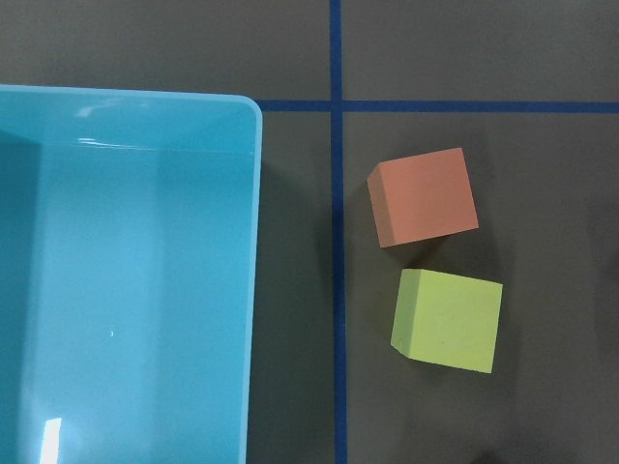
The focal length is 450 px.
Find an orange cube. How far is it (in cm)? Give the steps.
Position in the image: (423, 195)
Opposite edges: (412, 156), (430, 238)
Size in the image = sqrt((430 - 412)**2 + (238 - 156)**2) = 84 px
Real size ~ 6.1 cm
Depth = focal length * real size / size in the image = 450 * 6.1 / 84 = 32.7 cm
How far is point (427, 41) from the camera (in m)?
0.393
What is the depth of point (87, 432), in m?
0.356
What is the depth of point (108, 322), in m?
0.363
